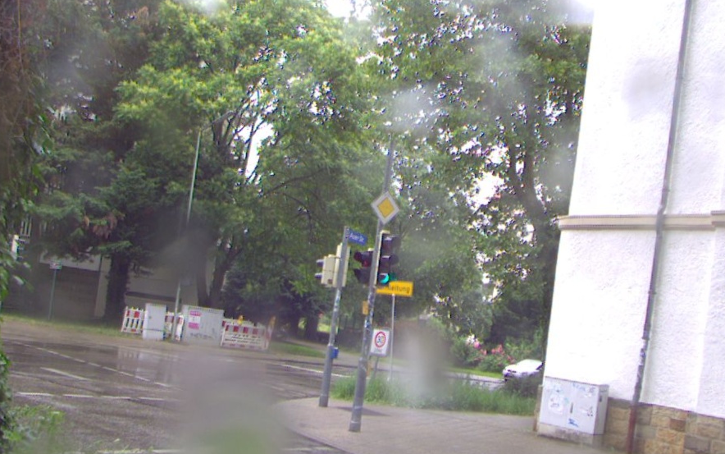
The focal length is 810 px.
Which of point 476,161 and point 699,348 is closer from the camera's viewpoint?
point 699,348

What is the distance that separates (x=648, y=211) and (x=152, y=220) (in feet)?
80.8

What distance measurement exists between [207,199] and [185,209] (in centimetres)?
161

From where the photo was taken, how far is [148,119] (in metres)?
32.8

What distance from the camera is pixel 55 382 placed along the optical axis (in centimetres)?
1365

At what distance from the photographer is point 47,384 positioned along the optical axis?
1312 centimetres

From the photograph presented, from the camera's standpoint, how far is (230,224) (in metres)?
34.3

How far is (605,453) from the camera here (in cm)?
1298

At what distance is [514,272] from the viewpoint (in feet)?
76.3

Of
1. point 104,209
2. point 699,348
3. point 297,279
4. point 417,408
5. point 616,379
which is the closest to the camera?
point 699,348

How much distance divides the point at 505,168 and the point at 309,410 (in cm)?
931

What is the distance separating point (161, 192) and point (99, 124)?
4.14 m

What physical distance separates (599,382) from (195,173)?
22647 mm

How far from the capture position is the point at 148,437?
31.2 feet

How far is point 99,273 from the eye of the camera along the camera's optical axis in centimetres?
4850

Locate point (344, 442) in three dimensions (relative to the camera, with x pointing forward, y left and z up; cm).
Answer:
(1176, 26, -306)

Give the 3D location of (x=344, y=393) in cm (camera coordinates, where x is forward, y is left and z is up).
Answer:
(1902, 42, -383)

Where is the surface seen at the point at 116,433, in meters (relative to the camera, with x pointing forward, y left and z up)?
(9.28, 2.89, -2.32)

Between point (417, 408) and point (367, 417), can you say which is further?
point (417, 408)

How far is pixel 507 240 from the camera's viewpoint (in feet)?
72.1

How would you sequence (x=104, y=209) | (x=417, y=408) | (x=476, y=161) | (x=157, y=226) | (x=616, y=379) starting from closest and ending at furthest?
1. (x=616, y=379)
2. (x=417, y=408)
3. (x=476, y=161)
4. (x=104, y=209)
5. (x=157, y=226)

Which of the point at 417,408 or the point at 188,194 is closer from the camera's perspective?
the point at 417,408

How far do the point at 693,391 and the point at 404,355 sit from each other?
4165 centimetres
